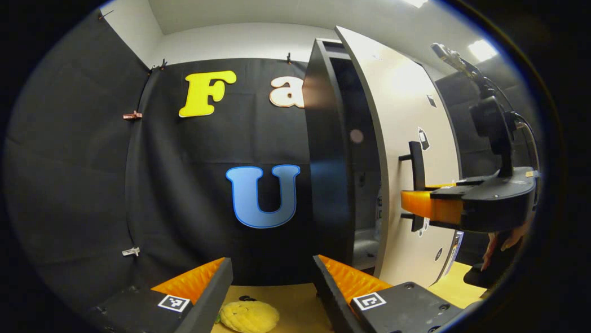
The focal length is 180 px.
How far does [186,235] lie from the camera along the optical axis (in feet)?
2.060

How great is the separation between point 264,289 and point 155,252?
55.2cm

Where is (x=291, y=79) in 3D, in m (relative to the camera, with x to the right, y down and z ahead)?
(-0.007, -0.560, 0.924)

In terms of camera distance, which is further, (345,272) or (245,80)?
(245,80)

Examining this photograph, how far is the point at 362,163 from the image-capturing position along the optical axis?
0.756 meters

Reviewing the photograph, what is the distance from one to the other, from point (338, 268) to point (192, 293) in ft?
0.362

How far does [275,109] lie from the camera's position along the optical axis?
2.826 feet

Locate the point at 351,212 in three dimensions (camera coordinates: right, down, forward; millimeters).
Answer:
(111, 100, 333)

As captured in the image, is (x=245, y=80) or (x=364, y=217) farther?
(x=245, y=80)

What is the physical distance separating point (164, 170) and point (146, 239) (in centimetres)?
39.5

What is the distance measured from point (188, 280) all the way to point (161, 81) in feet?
3.682

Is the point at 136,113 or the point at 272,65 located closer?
the point at 136,113

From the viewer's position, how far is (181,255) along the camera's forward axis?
601mm

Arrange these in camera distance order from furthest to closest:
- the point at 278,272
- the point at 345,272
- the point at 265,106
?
the point at 265,106
the point at 278,272
the point at 345,272

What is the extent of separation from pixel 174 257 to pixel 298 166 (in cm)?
76.7

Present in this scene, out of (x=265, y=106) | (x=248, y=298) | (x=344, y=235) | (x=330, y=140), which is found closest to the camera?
(x=344, y=235)

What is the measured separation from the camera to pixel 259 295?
576 mm

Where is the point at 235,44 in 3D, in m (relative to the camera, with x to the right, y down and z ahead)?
(-0.357, -0.939, 0.904)

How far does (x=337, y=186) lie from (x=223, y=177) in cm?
51.7

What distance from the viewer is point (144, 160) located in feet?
2.054

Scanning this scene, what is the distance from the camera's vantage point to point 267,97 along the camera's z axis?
2.834 feet

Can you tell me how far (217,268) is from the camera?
113 mm

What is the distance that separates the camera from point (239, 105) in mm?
811
